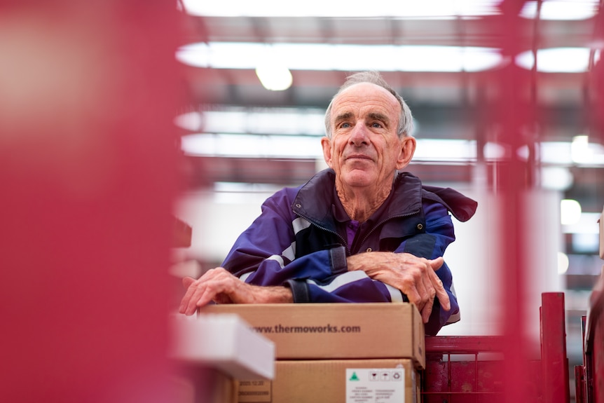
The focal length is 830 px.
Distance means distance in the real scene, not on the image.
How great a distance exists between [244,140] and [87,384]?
37.1 ft

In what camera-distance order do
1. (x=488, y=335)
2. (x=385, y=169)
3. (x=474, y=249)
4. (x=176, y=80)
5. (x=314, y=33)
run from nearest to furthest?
(x=176, y=80)
(x=488, y=335)
(x=385, y=169)
(x=474, y=249)
(x=314, y=33)

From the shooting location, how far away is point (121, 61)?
0.76 m

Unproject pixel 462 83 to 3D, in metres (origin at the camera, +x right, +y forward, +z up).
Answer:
(1.90, 9.78, 1.40)

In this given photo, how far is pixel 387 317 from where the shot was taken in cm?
196

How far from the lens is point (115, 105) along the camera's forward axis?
0.73 m

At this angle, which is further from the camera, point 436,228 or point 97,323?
point 436,228

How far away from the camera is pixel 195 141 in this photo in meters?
1.46

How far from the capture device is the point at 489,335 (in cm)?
238

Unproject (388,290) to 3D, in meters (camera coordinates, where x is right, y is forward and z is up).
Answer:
(0.24, 2.27, -0.25)

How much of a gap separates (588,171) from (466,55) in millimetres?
5108

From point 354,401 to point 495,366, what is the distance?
661 millimetres

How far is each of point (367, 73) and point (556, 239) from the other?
6.07 ft

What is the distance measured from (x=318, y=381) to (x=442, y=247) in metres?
0.86

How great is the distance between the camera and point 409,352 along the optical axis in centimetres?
193

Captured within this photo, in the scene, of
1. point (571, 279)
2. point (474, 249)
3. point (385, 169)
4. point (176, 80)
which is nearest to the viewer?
point (176, 80)

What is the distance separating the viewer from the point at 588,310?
246 centimetres

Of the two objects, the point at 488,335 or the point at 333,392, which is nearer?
the point at 333,392

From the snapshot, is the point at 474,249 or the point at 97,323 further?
the point at 474,249

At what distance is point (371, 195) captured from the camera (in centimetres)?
302

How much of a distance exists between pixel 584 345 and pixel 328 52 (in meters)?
7.38

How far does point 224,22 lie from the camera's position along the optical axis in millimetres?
9008

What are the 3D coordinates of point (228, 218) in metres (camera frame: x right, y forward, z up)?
(-0.97, 10.90, -0.22)
